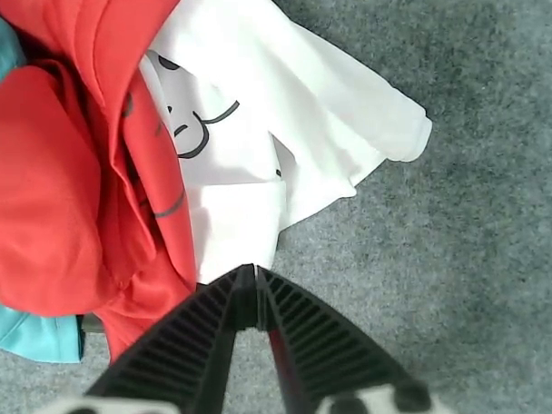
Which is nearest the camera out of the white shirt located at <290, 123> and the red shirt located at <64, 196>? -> the red shirt
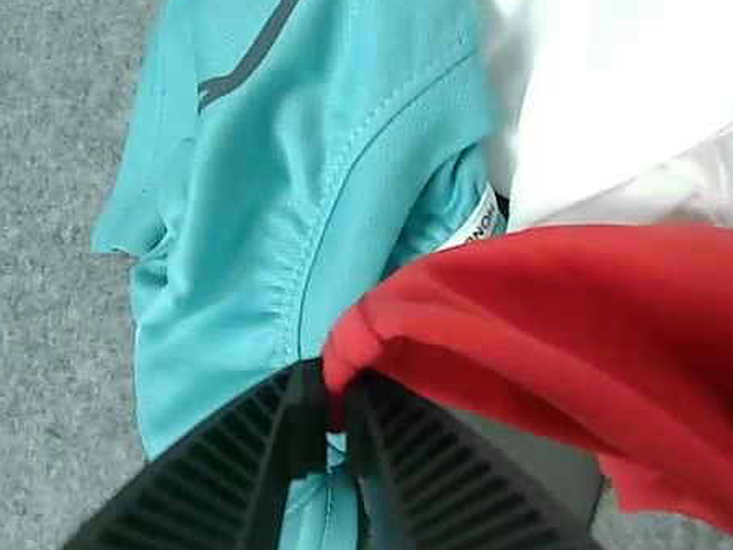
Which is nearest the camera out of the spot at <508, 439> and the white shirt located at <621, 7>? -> the white shirt located at <621, 7>
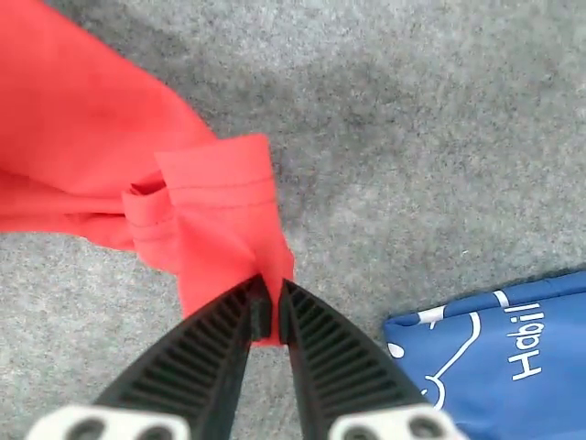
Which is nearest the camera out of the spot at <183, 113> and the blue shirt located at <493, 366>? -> the spot at <183, 113>
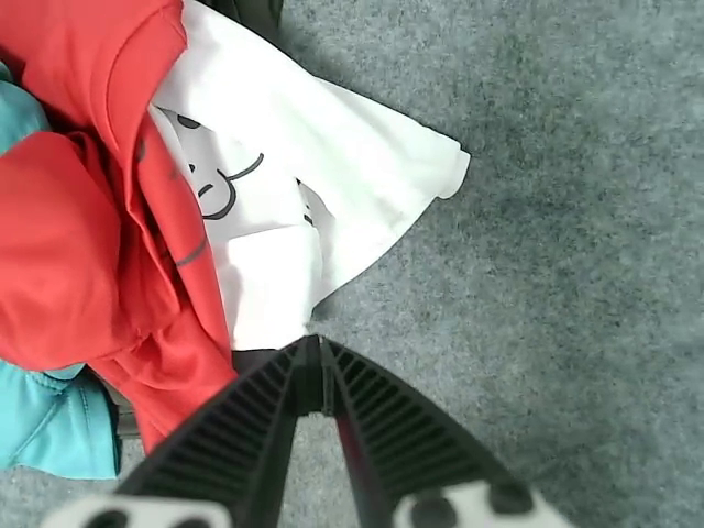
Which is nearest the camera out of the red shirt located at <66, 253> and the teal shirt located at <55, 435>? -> the red shirt
